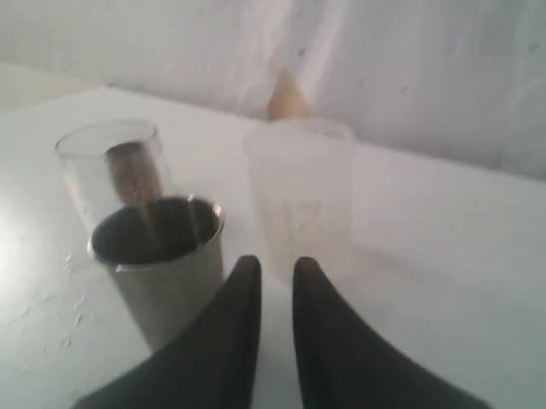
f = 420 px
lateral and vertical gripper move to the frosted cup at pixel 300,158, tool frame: Right: 2.4 cm; down: 2.3 cm.
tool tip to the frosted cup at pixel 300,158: 22.8 cm.
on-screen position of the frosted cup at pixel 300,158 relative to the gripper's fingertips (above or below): Above.
